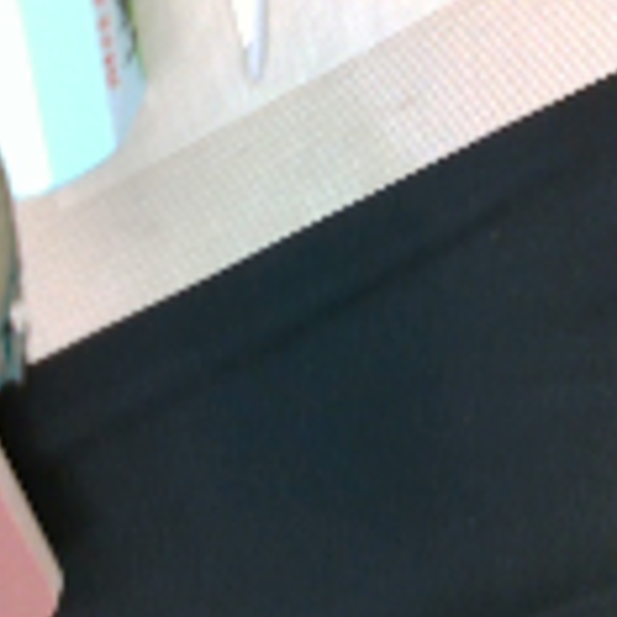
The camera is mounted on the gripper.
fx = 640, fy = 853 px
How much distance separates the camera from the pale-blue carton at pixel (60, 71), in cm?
Approx. 20.9 centimetres
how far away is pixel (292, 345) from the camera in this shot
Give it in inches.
Approx. 12.2 inches
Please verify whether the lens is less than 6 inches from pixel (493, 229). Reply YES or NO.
NO
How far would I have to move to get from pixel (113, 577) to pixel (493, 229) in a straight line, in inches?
Approx. 9.7 inches
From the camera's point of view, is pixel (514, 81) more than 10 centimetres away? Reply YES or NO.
YES
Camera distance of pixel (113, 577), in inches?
Approx. 14.2 inches
